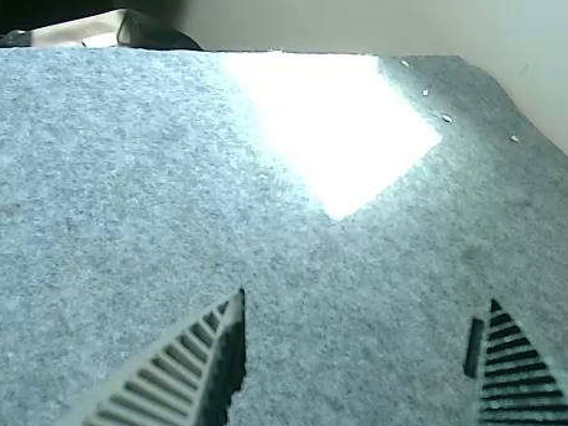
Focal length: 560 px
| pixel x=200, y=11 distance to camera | 120 cm |
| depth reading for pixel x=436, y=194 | 42 cm |
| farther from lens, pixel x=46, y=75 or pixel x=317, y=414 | Pixel x=46, y=75 |
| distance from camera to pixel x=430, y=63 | 58 cm |
